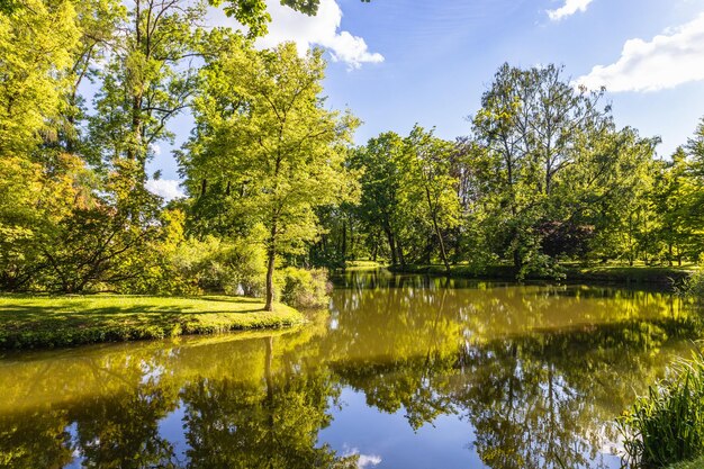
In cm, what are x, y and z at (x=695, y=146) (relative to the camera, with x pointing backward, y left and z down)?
(-2798, -2391, -610)

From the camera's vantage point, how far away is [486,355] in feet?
37.4

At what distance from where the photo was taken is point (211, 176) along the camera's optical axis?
20.4 meters

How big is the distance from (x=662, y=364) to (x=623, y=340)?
2.89 m

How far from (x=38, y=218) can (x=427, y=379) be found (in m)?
13.7

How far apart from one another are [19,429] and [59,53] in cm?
1423

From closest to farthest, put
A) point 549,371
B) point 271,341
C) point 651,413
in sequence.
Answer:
point 651,413
point 549,371
point 271,341

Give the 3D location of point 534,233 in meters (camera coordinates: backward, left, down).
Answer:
(-35.34, -16.06, -0.10)

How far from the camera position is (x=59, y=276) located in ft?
51.6

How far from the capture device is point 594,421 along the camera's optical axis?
7090mm

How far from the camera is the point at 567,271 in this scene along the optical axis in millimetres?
33250

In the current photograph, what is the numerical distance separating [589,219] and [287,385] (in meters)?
36.5

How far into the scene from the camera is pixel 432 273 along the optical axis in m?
42.1

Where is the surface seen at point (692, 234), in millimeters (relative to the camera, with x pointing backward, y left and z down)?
(-26562, -22473, 0)

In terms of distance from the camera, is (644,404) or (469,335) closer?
(644,404)

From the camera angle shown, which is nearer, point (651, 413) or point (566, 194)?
point (651, 413)

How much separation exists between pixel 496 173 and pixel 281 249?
29.7 metres

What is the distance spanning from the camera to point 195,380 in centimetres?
930

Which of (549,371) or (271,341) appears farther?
(271,341)

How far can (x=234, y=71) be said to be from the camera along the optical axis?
1441 cm

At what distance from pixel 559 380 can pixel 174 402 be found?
329 inches

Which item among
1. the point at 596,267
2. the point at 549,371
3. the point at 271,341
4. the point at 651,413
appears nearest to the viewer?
the point at 651,413

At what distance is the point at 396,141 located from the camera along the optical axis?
40.4 meters
